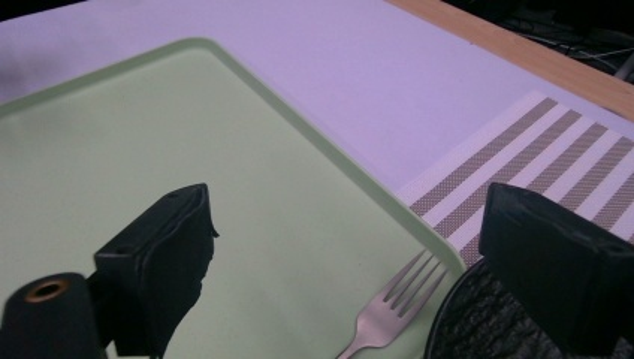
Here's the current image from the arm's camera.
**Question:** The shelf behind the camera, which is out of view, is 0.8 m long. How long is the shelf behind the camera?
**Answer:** 0.8 m

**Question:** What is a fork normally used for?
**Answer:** It is used for picking up and eating food.

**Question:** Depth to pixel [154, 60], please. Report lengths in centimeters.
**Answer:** ~35.5 centimeters

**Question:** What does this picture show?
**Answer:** A robot gripper's dark fingers are above a pale green tray with a fork on it, beside a striped mat on a light purple-looking table.

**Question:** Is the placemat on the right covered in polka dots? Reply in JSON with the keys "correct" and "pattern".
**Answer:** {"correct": false, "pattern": "stripes"}

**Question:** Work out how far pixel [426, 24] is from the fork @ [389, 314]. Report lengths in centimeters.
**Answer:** ~35.8 centimeters

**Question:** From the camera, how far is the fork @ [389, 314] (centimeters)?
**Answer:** ~19.2 centimeters

